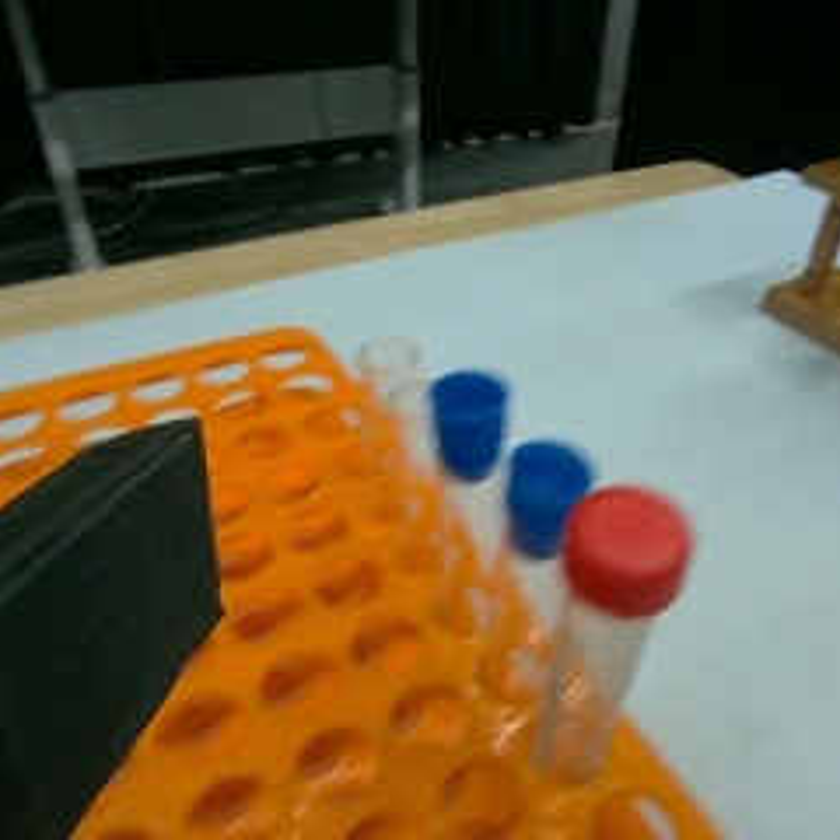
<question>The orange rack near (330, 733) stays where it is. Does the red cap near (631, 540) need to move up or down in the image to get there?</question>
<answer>Down.</answer>
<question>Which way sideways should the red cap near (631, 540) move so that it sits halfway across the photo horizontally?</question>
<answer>Left.</answer>
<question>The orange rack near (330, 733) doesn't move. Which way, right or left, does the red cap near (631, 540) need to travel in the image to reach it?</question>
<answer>Left.</answer>
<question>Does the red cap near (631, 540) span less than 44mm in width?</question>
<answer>Yes.</answer>
